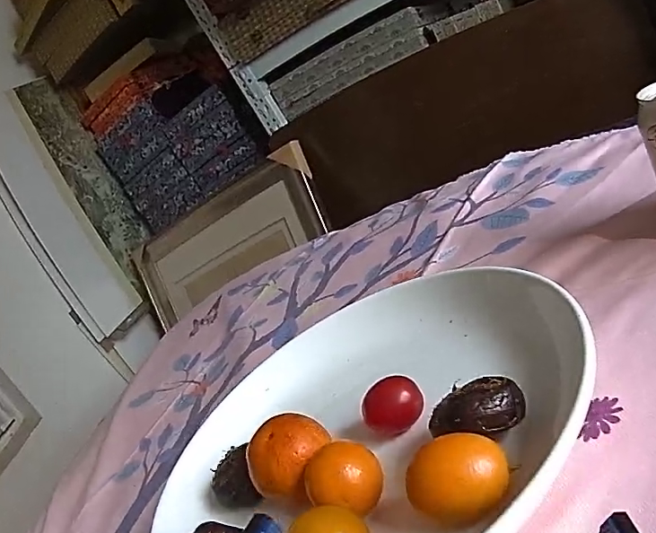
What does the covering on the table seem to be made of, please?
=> Fabric
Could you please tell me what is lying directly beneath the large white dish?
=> A pink patterned tablecloth
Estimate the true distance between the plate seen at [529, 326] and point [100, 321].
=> 148.9 centimeters
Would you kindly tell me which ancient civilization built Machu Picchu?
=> Machu Picchu was built by the Inca civilization.
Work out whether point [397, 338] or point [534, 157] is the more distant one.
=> Point [534, 157]
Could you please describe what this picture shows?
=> A tilted view of a table with a floral pink cloth, holding a white dish of orange, red and dark fruit-like items, with shelves of patterned boxes and a picture frame in the background.
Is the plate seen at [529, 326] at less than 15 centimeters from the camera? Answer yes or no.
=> No
